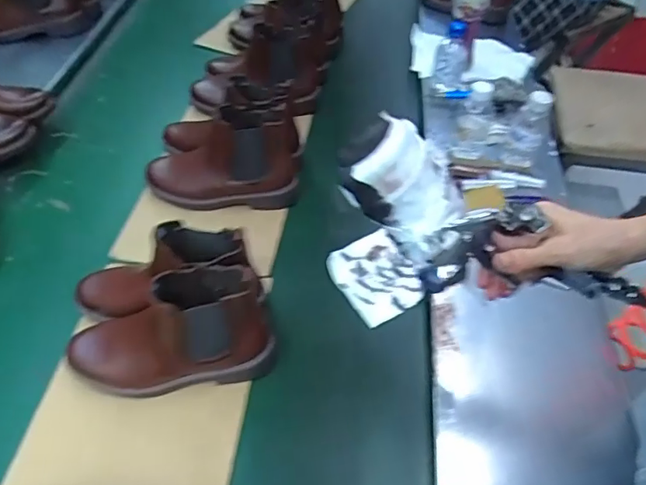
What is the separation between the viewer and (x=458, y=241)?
481mm

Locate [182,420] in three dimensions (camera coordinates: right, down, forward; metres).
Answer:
(-0.170, 0.215, 0.613)

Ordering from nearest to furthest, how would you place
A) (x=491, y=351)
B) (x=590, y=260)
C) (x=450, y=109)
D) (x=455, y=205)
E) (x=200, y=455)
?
1. (x=590, y=260)
2. (x=455, y=205)
3. (x=200, y=455)
4. (x=491, y=351)
5. (x=450, y=109)

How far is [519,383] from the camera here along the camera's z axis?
30.10 inches

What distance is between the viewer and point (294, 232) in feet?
2.631

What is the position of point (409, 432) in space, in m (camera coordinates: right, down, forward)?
(0.107, 0.234, 0.623)

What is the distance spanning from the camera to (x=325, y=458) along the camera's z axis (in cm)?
60.2

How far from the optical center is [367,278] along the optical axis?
0.751 meters

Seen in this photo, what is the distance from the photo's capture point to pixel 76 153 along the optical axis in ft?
3.179

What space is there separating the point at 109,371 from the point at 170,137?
0.462 meters

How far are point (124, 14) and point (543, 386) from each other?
126.6 centimetres

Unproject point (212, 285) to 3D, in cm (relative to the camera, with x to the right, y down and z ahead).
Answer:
(-12.9, 5.0, 58.8)

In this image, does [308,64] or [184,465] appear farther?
[308,64]

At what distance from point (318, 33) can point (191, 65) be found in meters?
0.354

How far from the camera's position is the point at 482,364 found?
2.518 feet

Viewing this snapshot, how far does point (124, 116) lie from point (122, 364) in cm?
64.8

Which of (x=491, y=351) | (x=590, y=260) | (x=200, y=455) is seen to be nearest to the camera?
(x=590, y=260)

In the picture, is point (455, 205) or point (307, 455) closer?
point (455, 205)

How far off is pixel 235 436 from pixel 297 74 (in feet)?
2.348

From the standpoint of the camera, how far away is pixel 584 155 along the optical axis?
1.053 metres

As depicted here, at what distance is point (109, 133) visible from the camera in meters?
1.024

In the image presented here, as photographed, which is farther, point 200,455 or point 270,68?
point 270,68

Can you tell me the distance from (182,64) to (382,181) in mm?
910
